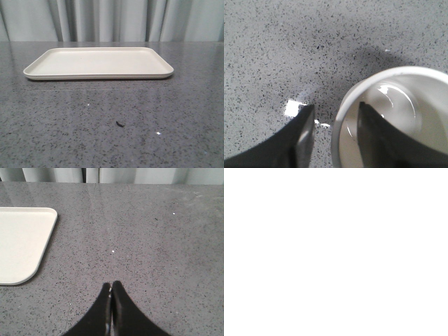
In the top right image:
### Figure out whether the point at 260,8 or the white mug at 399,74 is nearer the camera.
the white mug at 399,74

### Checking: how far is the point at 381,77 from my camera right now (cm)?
10.0cm

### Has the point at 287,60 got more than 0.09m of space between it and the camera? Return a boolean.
true

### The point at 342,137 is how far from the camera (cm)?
17.7cm

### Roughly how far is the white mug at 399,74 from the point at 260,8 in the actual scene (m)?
0.169m

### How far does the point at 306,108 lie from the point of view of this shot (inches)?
4.3in

